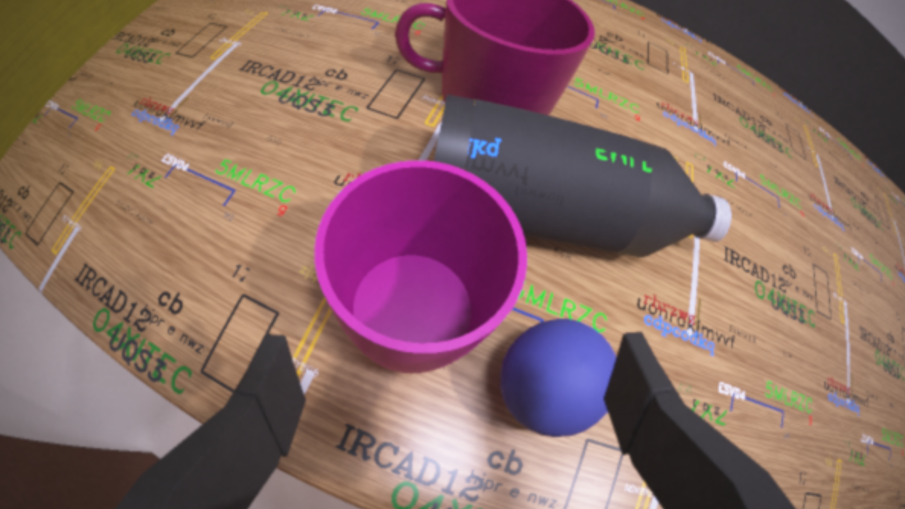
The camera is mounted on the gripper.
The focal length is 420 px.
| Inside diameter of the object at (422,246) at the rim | 7.2 centimeters |
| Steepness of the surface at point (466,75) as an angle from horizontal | 85° |
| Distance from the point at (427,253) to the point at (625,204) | 10.8 centimeters |
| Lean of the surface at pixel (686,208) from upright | 45° |
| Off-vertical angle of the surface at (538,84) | 4° |
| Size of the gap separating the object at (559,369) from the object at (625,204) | 4.7 centimeters |
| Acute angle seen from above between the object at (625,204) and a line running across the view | 7° |
